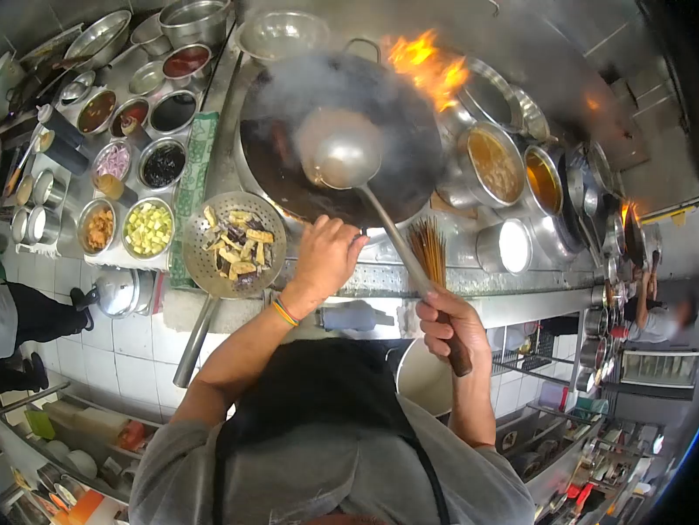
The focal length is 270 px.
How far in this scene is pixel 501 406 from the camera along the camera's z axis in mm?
1607

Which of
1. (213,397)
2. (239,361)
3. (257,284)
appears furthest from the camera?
(257,284)

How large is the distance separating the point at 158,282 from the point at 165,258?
0.493 meters

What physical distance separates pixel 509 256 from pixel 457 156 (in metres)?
0.324

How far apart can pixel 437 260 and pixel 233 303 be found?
19.84 inches

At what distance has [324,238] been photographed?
1.267 ft

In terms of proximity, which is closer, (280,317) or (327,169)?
(280,317)

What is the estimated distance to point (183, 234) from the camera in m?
0.513

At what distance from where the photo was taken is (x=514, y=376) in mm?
1628

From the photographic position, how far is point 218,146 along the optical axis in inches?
23.90

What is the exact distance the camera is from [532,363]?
166.9 cm

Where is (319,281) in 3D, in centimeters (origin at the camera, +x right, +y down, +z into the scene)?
(-4.3, 2.7, 38.2)

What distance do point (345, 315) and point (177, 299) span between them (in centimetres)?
37.7

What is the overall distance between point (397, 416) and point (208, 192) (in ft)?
2.101

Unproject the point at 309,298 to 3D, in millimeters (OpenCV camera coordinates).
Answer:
(-57, 52, 382)

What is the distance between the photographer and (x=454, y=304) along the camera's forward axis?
1.122ft

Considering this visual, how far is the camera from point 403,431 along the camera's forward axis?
25.7 cm

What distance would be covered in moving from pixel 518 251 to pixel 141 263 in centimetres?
105.2

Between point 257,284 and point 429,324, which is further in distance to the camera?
point 257,284

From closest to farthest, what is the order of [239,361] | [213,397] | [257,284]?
[213,397] < [239,361] < [257,284]

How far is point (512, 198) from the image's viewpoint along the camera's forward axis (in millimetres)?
622

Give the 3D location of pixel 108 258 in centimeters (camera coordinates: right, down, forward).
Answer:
(-64.6, -0.3, 51.0)
